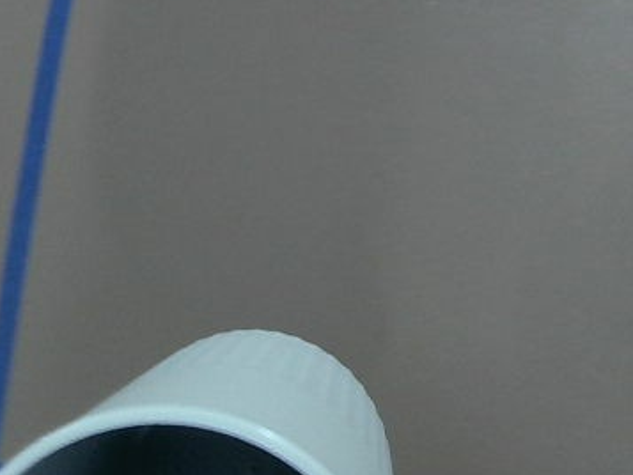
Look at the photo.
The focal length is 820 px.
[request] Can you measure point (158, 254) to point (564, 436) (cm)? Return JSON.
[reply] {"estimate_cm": 17.5}
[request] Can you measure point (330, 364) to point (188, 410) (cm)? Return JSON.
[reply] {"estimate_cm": 6.3}
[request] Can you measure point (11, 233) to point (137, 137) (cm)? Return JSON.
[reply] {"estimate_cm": 6.7}
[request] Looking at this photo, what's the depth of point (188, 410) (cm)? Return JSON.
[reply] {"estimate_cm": 13.6}
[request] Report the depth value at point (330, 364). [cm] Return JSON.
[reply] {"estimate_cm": 19.4}
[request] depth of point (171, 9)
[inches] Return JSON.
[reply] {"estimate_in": 13.4}
